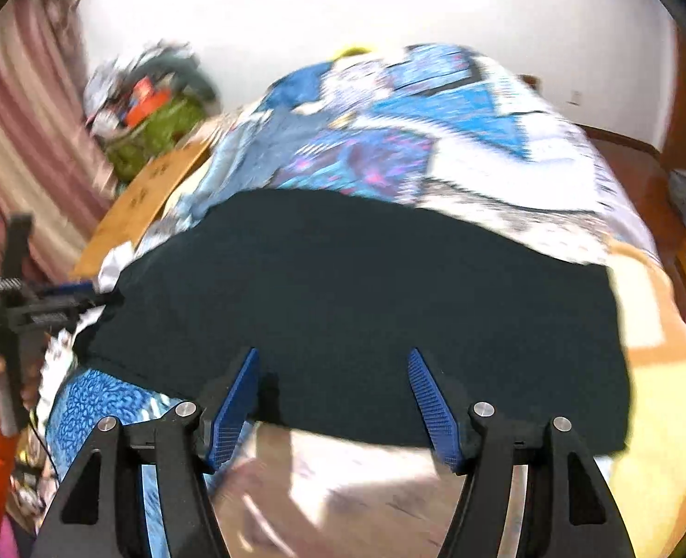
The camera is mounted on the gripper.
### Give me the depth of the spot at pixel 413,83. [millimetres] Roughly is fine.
approx. 537 millimetres

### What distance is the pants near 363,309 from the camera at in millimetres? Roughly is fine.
approx. 164 millimetres

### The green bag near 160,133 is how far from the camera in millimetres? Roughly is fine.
approx. 1151 millimetres

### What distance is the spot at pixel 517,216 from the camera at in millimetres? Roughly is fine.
approx. 282 millimetres

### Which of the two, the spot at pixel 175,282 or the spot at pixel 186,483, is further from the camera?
the spot at pixel 175,282

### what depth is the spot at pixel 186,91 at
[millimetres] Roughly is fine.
approx. 1222 millimetres

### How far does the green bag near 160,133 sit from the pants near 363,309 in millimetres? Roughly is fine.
approx. 1605 millimetres

